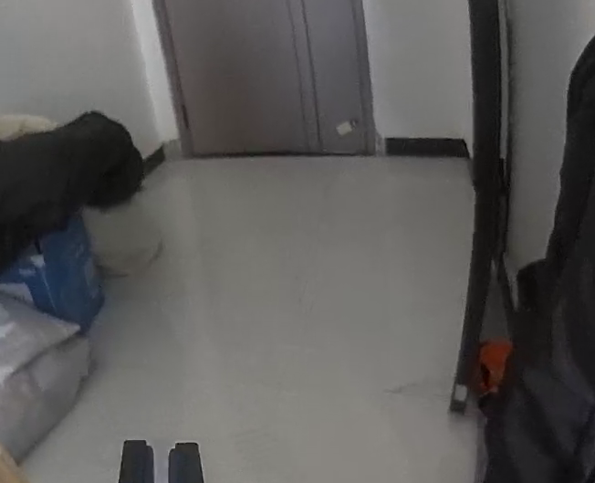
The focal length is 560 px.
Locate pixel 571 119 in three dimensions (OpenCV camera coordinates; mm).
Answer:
(217, -98, 395)

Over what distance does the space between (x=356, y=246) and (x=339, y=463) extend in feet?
2.664

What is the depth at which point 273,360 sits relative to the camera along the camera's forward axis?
117.2 centimetres

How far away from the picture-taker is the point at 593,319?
0.257m

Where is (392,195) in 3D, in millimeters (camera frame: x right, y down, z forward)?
(335, -161, 1946)

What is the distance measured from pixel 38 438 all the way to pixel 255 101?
1.745 metres

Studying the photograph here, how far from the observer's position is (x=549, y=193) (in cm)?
86.2

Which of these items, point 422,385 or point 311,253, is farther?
point 311,253

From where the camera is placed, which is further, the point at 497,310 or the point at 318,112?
the point at 318,112

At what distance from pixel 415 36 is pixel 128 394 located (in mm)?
1729

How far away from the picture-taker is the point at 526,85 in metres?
0.927

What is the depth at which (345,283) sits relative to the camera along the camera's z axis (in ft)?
4.735

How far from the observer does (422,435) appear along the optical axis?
953 millimetres

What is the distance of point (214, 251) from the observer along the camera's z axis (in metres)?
1.643

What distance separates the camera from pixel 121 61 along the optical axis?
81.85 inches

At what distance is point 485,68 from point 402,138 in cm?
162.6

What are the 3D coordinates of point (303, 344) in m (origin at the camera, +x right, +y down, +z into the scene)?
(0.015, 0.224, 1.221)

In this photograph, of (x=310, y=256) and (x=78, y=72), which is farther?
(x=78, y=72)

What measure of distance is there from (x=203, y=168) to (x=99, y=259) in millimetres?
937

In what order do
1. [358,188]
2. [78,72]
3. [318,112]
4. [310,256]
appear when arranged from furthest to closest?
[318,112] > [358,188] > [78,72] > [310,256]

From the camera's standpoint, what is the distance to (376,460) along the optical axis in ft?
2.980

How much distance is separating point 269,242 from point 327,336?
19.71 inches

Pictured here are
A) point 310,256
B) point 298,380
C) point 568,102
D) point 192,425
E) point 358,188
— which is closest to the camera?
point 568,102
